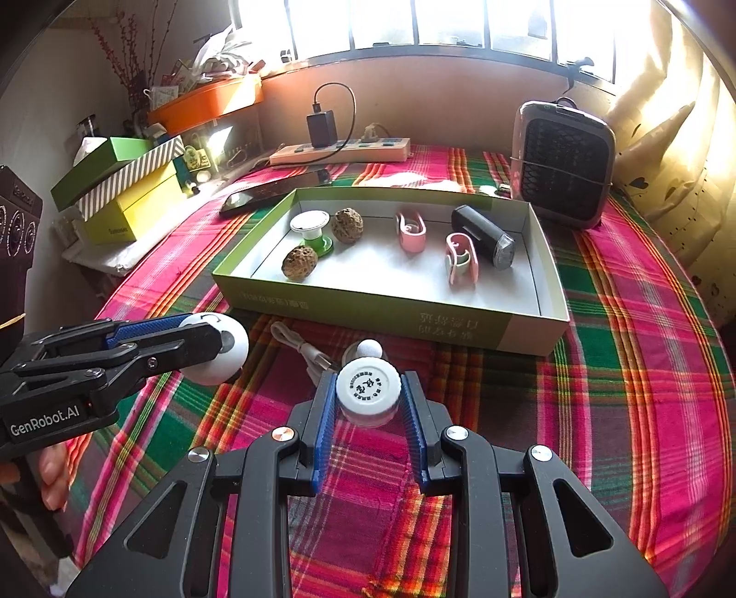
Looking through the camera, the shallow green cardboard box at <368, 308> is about seventeen centimetres away.
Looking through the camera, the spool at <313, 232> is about twenty-three centimetres away.
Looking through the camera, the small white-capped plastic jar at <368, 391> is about eleven centimetres away.
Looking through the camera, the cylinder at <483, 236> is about twenty-one centimetres away.
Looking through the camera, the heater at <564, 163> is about twenty-one centimetres away.
